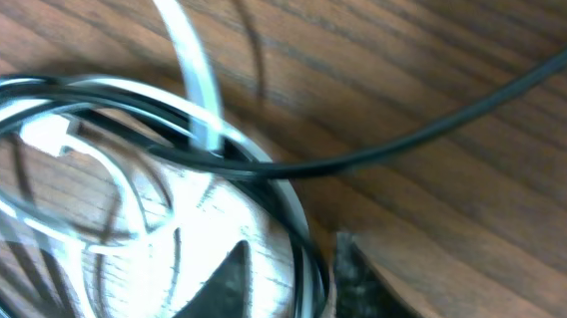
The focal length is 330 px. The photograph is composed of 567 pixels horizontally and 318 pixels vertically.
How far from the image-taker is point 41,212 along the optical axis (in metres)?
0.118

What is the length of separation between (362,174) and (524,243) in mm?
59

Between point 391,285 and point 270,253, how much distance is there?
0.043 meters

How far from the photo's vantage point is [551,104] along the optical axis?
0.099m

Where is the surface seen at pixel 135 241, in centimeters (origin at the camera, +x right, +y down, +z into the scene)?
(-5.3, 3.0, 11.6)

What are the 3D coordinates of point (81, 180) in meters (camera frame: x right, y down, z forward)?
(-0.071, 0.008, 0.114)

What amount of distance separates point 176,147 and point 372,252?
0.244 ft

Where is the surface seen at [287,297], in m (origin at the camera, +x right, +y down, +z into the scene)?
(0.002, 0.049, 0.115)

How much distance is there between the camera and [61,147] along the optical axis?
0.111m

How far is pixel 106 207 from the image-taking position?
0.114m

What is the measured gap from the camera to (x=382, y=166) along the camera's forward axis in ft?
0.348

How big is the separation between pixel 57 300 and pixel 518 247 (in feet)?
0.545

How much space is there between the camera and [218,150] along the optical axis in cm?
10.2

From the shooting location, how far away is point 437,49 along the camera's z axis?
10.0 cm

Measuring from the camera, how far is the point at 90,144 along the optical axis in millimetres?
111

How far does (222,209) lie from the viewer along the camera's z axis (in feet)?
0.368

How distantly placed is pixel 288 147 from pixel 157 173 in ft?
0.151

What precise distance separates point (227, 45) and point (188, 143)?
34mm
